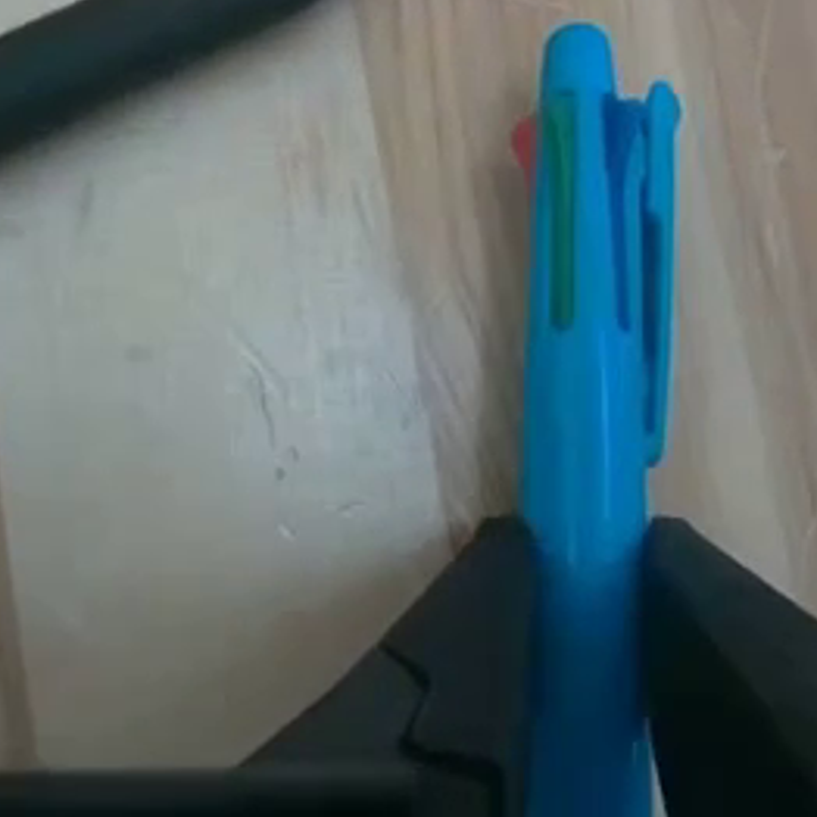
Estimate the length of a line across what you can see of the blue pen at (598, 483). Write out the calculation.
True size ≈ 1.2 cm
Edge pixels: (521, 482), (643, 485)
Size in the image = sqrt((643 - 521)^2 + (485 - 482)^2) = 122 px
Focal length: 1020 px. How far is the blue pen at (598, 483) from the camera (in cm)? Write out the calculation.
Distance from the camera = focal length * true size / size in the image = 1020 * 1.2 / 122 = 10.0 cm
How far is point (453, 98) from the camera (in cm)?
12.0
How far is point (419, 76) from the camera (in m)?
0.119
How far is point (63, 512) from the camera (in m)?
0.097
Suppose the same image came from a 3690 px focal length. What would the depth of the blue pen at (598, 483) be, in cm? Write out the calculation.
Distance from the camera = focal length * true size / size in the image = 3690 * 1.2 / 122 = 36.3 cm
